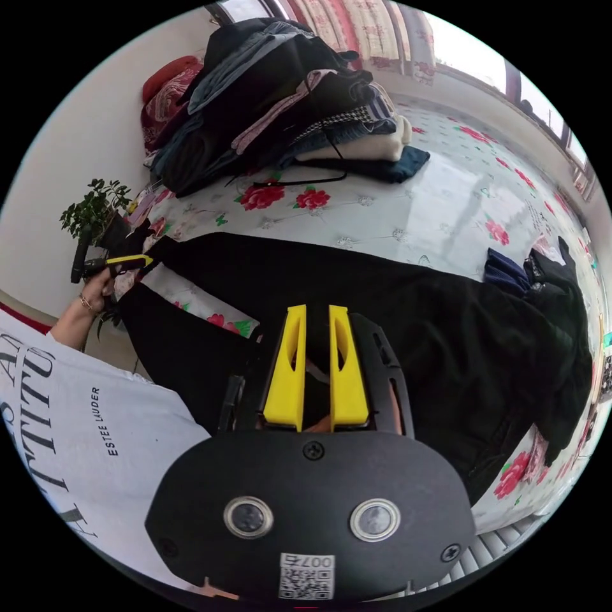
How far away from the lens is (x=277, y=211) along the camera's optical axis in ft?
1.352

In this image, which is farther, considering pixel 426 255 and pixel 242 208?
pixel 242 208

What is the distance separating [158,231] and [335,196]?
709 mm

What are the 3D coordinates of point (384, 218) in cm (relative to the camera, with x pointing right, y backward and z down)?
(17.1, -34.4, -20.6)

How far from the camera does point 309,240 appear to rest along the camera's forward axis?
365 mm

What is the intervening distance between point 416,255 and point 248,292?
0.340m

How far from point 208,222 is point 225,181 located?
0.221 metres

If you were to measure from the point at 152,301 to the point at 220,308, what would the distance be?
0.281m

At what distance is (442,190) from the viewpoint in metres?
0.332

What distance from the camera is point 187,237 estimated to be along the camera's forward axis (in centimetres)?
47.4

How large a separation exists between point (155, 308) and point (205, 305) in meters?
0.199

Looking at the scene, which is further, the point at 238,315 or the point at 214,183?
the point at 214,183

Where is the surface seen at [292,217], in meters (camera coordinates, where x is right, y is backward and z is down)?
(-0.035, -0.395, -0.227)

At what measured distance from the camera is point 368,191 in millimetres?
375

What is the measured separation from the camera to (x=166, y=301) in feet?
1.318

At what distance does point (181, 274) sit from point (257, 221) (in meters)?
0.257

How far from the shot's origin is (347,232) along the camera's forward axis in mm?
352

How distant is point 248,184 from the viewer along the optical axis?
0.481m

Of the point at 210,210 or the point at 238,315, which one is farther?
the point at 210,210

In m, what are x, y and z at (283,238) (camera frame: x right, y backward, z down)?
(-0.054, -0.381, -0.163)

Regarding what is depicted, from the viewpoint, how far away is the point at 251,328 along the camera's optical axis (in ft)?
1.084
